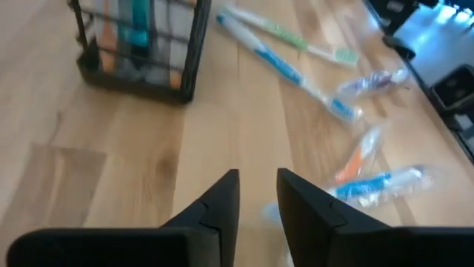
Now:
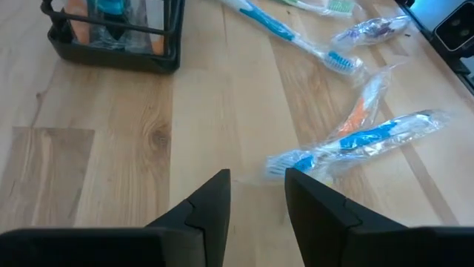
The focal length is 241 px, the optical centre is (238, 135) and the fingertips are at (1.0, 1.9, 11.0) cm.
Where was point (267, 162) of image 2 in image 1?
[265, 208]
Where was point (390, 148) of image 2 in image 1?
[384, 201]
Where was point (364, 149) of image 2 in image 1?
[358, 199]
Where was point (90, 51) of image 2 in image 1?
[112, 79]
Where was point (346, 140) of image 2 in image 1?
[342, 189]
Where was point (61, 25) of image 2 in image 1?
[90, 54]
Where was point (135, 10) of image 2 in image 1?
[160, 47]
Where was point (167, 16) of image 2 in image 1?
[188, 59]
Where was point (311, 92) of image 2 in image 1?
[313, 136]
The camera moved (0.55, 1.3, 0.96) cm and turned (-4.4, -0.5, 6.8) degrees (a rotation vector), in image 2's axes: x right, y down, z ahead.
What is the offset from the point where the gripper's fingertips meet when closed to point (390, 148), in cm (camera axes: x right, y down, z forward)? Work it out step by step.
Match in image 1: (384, 201)
Lens distortion: small
With the camera's turn undone = (384, 201) rotated by (4.4, 0.5, -6.8) degrees = (390, 164)
Disparity in y = 164 - 148 = 16 px
Pixels from centre = 164 - 135 = 29 px
Depth = (focal length * move down - pixels from centre * move ahead) / disparity = (241 * 1.3 - 29 * 0.96) / 16 = (313.3 - 27.84) / 16 = 285.46 / 16 = 17.8 cm
Right of the camera ≈ 11.4 cm
Down from the camera ≈ 1.0 cm
Offset = (right, down, depth) - fingertips = (11.4, 1.0, 17.8) - (1.0, 1.9, 11.0) = (10.4, -0.9, 6.8) cm
Is that point where the fingertips would close? no
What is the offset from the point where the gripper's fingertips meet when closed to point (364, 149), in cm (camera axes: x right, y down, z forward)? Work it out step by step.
Match in image 1: (358, 199)
Lens distortion: small
With the camera's turn undone = (358, 199) rotated by (4.4, 0.5, -6.8) degrees = (364, 165)
Disparity in y = 165 - 149 = 16 px
Pixels from centre = 165 - 135 = 30 px
Depth = (focal length * move down - pixels from centre * move ahead) / disparity = (241 * 1.3 - 30 * 0.96) / 16 = (313.3 - 28.8) / 16 = 284.5 / 16 = 17.8 cm
Right of the camera = (x - centre x) * depth / focal length = (364 - 238) * 17.8 / 241 = 9.3 cm
Down from the camera = (y - centre y) * depth / focal length = (149 - 135) * 17.8 / 241 = 1.0 cm
Offset = (right, down, depth) - fingertips = (9.3, 1.0, 17.8) - (1.0, 1.9, 11.0) = (8.3, -0.9, 6.8) cm
Is that point where the fingertips would close? no
